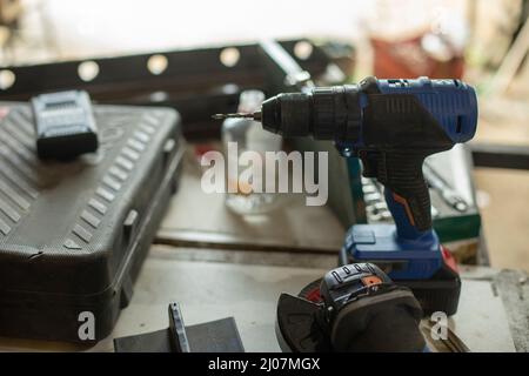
- I'm about to grab the cordless drill at (393,163). How wide is it? No need to be exact.
- 9 inches
- Confirm or deny: the drill handle at (402,189) is wider than 0.9 inches.
- yes
- Let me know the length of the drill chuck at (315,113). No need to be exact.
- 3 inches
- Compute the depth of the drill handle at (402,189) in camera coordinates. No need to be exact.
- 34 inches
- teleop here, will the drill chuck at (315,113) fit between the pads at 0.73 inches open?
- no
